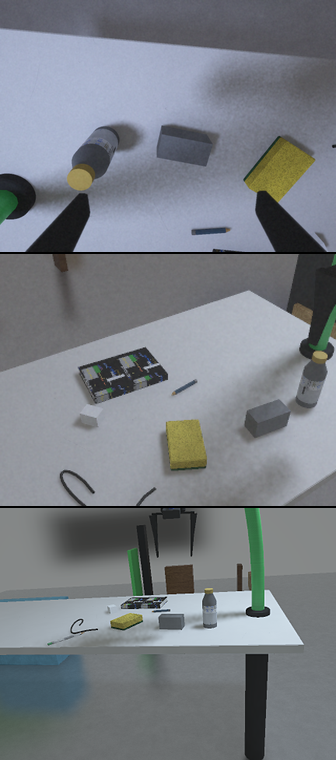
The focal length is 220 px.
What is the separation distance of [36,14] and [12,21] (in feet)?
0.364

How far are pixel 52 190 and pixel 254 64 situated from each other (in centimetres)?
43.8

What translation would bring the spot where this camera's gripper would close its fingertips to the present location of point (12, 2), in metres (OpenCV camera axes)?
(-0.670, -0.579, 0.795)

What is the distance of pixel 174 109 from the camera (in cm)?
38.0

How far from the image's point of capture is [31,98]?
36.3 centimetres

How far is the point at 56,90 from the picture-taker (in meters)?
0.361

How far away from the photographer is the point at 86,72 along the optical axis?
354 millimetres

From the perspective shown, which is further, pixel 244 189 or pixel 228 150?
pixel 244 189

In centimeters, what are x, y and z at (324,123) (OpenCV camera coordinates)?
(29.0, -0.4, 40.0)

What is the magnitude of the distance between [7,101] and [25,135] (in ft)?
0.211

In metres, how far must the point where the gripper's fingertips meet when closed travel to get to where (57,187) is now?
0.364

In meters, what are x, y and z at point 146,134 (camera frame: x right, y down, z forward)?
(-0.039, 0.015, 0.391)

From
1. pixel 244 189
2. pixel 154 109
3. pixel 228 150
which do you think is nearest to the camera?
pixel 154 109

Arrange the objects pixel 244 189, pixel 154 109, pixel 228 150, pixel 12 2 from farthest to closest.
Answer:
pixel 12 2, pixel 244 189, pixel 228 150, pixel 154 109

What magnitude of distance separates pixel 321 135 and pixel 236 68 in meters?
0.214

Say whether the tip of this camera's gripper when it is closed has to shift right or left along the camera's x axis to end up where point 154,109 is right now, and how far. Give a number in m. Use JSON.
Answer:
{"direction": "left", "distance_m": 0.026}

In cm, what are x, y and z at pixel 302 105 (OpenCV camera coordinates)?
(24.2, -3.7, 38.8)

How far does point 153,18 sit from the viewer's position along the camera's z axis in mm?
969

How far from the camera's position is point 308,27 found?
3.312 feet

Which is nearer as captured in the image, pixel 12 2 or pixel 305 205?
pixel 305 205

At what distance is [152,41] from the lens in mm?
998

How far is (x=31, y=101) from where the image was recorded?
364 millimetres

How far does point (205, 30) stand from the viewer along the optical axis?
0.993 metres

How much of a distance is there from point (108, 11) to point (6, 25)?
0.454 meters

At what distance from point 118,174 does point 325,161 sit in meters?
0.406

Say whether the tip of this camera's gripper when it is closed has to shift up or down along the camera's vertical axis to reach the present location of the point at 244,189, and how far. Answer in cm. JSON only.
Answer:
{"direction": "down", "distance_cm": 8.1}

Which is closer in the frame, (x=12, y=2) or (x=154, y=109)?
(x=154, y=109)
